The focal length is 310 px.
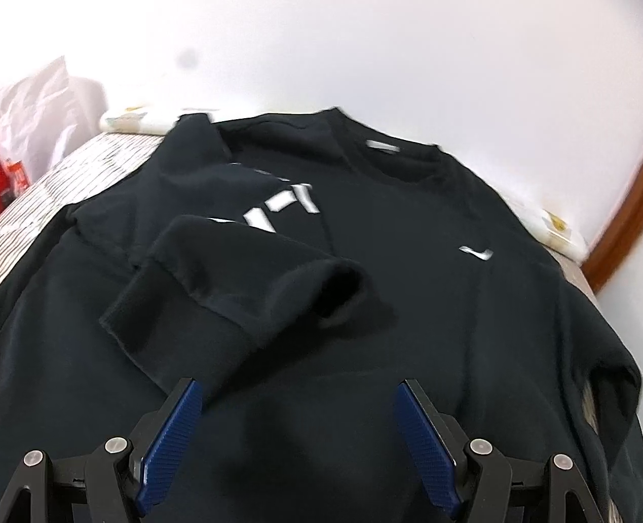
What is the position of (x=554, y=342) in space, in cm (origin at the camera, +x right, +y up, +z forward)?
(23.1, -6.9, 23.5)

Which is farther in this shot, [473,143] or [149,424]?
[473,143]

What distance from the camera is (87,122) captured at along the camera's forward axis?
0.40 metres

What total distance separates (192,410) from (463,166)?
43.2cm

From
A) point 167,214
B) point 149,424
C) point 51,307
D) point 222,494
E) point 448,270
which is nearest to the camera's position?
point 149,424

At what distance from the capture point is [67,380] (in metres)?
0.12

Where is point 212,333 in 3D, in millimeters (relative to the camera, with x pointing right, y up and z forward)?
(-60, -38, 160)

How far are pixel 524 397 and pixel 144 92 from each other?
2.028ft

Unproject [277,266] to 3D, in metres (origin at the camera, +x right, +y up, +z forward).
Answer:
(-0.026, -0.003, 0.183)

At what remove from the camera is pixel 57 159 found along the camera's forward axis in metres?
0.37

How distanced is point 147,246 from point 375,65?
35.5cm

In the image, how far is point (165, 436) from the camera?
0.07 meters

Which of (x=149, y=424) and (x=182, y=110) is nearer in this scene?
(x=149, y=424)

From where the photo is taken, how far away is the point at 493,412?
167 mm

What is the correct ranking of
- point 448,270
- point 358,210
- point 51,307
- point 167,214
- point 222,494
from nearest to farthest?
point 222,494 < point 51,307 < point 167,214 < point 448,270 < point 358,210

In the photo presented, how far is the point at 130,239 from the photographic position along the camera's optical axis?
0.706 feet

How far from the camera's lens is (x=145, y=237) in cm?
21.8

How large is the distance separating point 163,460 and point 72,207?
10.77 inches

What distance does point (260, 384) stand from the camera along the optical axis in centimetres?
15.3

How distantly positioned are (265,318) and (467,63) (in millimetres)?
416

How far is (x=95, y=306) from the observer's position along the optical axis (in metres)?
0.17

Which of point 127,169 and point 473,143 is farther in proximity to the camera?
point 473,143

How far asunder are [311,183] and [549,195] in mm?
411
